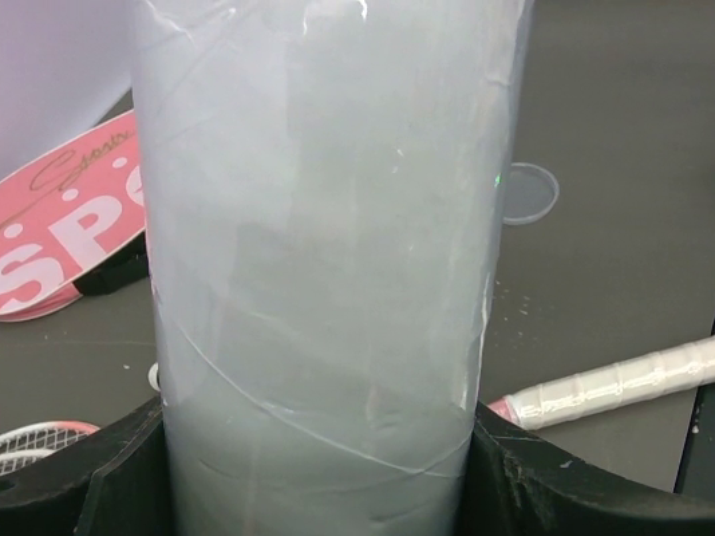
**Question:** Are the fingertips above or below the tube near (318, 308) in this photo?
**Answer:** The fingertips appear below the tube near (318, 308) in the photo.

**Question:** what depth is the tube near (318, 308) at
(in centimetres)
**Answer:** About 7.2 cm from the camera.

